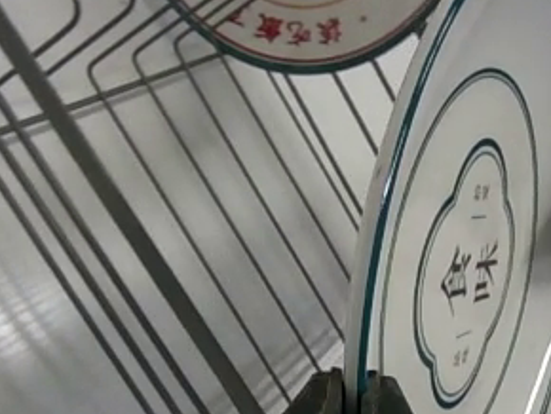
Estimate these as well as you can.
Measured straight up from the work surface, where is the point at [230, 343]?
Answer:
0.0 centimetres
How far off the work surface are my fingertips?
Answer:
21.1 centimetres
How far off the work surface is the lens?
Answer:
31.3 centimetres
